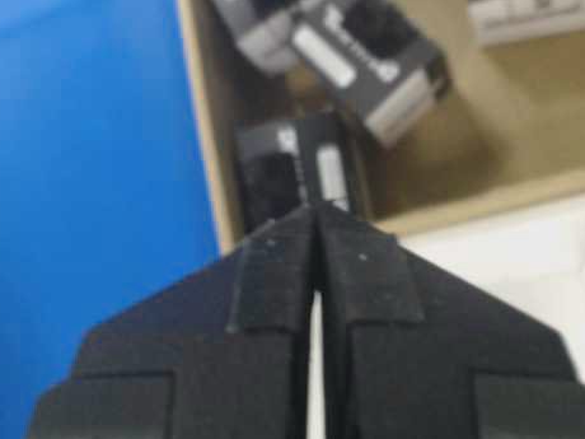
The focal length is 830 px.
i need the depth for the surface at (407,68)
Use centimeters. Leave out the unit.
Answer:
36.2
Is the surface at (532,219) nearer to the camera than the surface at (45,112), or the other way round?
Answer:
surface at (532,219)
Which of the surface at (74,158) and the front-corner box @ (290,169) is the camera farther from?
Answer:
surface at (74,158)
quick q: the surface at (60,104) farther from cam than the surface at (492,243)? True or false?
Answer:
True.
